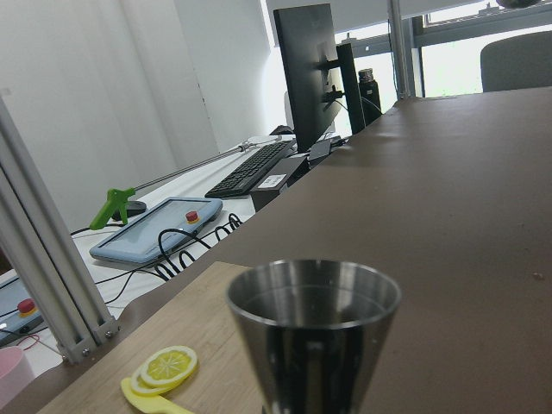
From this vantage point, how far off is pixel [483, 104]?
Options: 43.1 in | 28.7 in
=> 43.1 in
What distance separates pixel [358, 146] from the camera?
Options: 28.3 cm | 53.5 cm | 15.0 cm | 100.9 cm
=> 100.9 cm
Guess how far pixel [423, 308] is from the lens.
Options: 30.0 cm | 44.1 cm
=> 44.1 cm
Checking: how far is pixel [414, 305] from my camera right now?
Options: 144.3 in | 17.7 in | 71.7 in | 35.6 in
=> 17.7 in
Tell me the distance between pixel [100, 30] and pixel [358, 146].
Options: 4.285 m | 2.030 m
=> 2.030 m
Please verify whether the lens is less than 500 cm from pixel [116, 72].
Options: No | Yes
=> Yes
